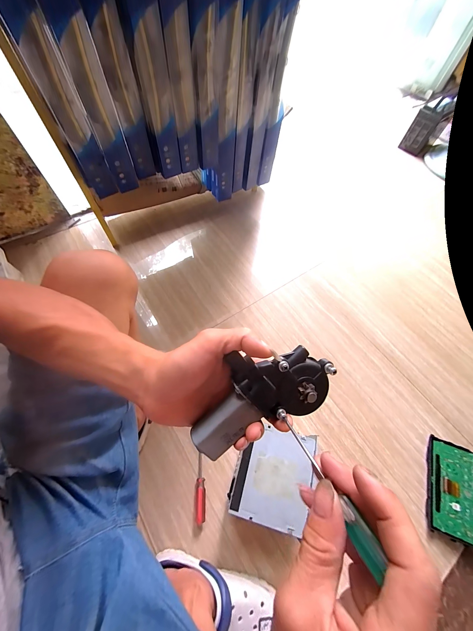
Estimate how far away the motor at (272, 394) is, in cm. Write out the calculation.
Opposite edges: (190, 438), (334, 366)
Actual size ≈ 16.0 cm
Apparent size = sqrt((334 - 190)^2 + (438 - 366)^2) = 161 px
Focal length ≈ 230 px
Depth = focal length * actual size / apparent size = 230 * 16.0 / 161 = 22.9 cm
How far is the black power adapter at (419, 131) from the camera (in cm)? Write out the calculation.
Opposite edges: (434, 109), (408, 154)
Actual size ≈ 27.1 cm
Apparent size = sqrt((434 - 408)^2 + (154 - 109)^2) = 52 px
Depth = focal length * actual size / apparent size = 230 * 27.1 / 52 = 119.9 cm
